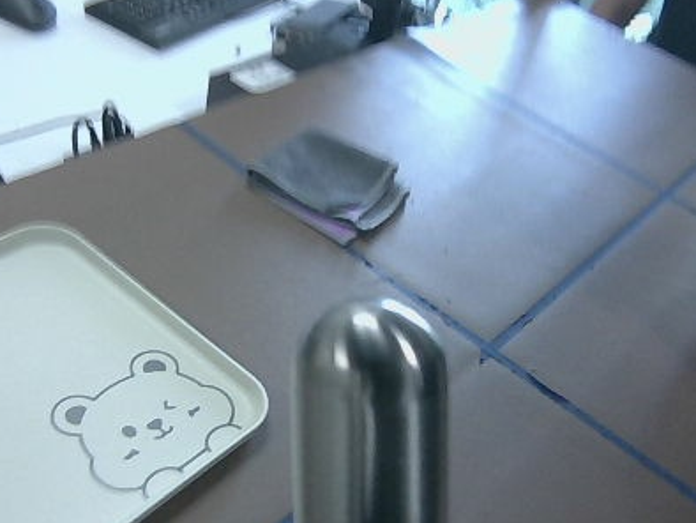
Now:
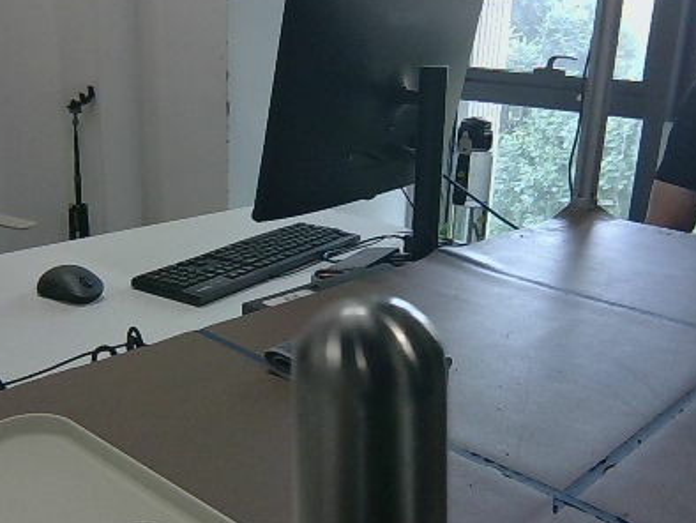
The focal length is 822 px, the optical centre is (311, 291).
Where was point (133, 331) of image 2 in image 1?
[109, 105]
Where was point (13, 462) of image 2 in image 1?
[30, 274]
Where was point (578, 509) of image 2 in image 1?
[499, 362]
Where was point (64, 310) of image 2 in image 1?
[19, 39]
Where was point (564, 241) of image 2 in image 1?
[520, 34]
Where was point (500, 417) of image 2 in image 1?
[446, 260]
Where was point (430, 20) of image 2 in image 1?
out of view
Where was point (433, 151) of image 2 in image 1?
out of view
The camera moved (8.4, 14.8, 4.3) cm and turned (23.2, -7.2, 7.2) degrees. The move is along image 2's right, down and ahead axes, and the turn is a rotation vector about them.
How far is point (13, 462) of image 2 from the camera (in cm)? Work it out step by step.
Same point in image 1: (30, 274)
Lens distortion: small
Corrected for the turn = (30, 274) rotated by (-23.2, 7.2, -7.2) degrees = (145, 649)
Shift in y = 649 - 462 = 187 px
Pixels from centre = 649 - 291 = 358 px
Depth = (focal length * move down - pixels from centre * move ahead) / shift = (822 * 14.8 - 358 * 4.3) / 187 = (12165.6 - 1539.4) / 187 = 10626.2 / 187 = 56.8 cm
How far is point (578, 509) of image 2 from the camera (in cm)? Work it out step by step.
Same point in image 1: (499, 362)
Lens distortion: small
Corrected for the turn = (499, 362) rotated by (-23.2, 7.2, -7.2) degrees = (676, 704)
Shift in y = 704 - 509 = 195 px
Pixels from centre = 704 - 291 = 413 px
Depth = (focal length * move down - pixels from centre * move ahead) / shift = (822 * 14.8 - 413 * 4.3) / 195 = (12165.6 - 1775.9) / 195 = 10389.7 / 195 = 53.3 cm
